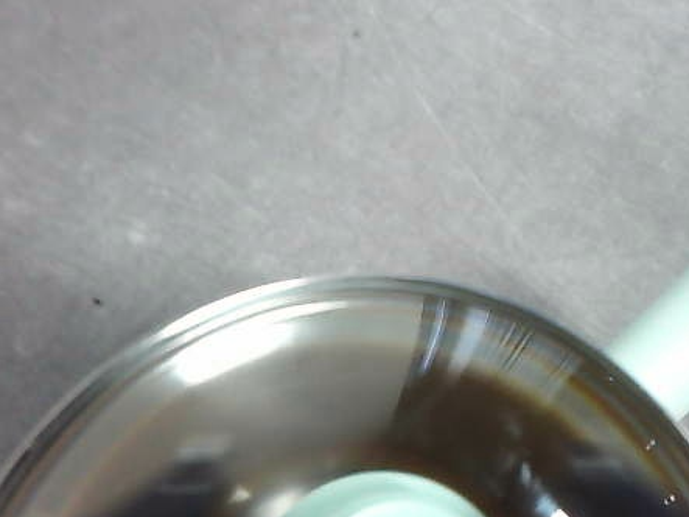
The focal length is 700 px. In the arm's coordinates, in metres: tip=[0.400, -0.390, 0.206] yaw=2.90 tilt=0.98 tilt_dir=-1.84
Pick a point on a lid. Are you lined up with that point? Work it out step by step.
Lid: at (402, 429)
Where the gripper would land if lowered straight down: (403, 468)
Offset right in the picture ≈ 0.001 m
Offset up in the picture ≈ 0.024 m
Picture right, in the arm's axes = (cos(yaw), sin(yaw)) = (cos(2.90), sin(2.90)) = (-0.971, 0.239)
Picture up, in the arm's axes = (-sin(yaw), cos(yaw)) = (-0.239, -0.971)
Move = offset right · picture right + offset up · picture up = 0.001 · (-0.971, 0.239) + 0.024 · (-0.239, -0.971) = (-0.007, -0.023) m
Goal = tip + move = (0.400, -0.390) + (-0.007, -0.023) = (0.393, -0.413) m
Distance to move = √((-0.007)² + (-0.023)²) = 0.024 m
Lined up (within 0.02 m)? 0.024 ≥ 0.02, so no
